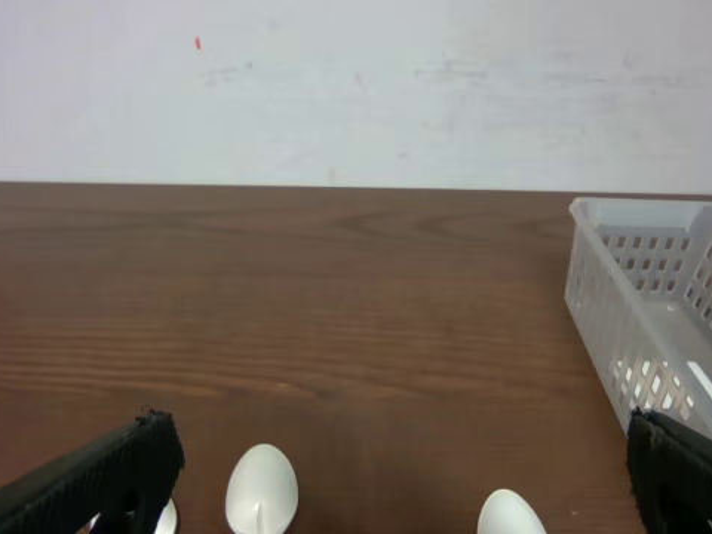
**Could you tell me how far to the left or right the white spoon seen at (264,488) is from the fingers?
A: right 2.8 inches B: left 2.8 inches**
B

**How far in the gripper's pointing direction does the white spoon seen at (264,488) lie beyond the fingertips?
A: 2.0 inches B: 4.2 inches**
B

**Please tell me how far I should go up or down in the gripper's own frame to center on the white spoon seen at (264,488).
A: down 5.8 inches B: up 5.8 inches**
A

